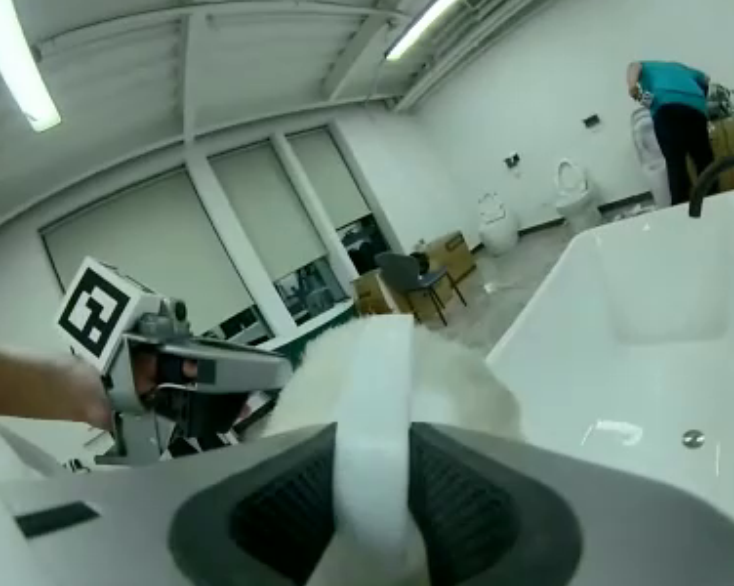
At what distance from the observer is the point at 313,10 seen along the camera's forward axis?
5.629ft

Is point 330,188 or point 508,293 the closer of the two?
point 508,293

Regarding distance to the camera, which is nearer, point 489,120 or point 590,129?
point 590,129

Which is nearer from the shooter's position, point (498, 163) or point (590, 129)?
point (590, 129)

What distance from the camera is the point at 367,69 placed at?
275.6cm

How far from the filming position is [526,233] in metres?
3.520

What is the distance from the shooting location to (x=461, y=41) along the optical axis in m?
2.455

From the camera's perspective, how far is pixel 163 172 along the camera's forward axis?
2321 millimetres

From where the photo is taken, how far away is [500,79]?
108.51 inches

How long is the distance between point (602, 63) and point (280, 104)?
10.867ft

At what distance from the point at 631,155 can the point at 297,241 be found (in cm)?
360.1

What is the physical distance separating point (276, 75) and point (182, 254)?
1.859 metres

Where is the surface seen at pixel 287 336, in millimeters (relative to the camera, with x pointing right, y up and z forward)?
(-645, -361, 2375)

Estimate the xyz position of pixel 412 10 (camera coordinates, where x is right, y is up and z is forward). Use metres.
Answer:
(0.370, 2.493, 1.954)

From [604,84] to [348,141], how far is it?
285.9cm

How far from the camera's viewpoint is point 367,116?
3.368 m

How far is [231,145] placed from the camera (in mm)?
2563

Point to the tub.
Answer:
[697, 333]
